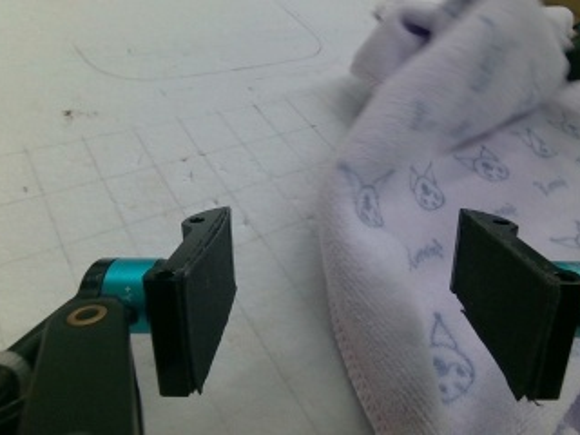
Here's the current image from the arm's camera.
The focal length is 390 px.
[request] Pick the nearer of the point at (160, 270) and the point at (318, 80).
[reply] the point at (160, 270)
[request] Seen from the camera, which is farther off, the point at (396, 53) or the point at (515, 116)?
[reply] the point at (515, 116)
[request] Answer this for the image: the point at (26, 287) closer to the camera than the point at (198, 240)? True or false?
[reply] false
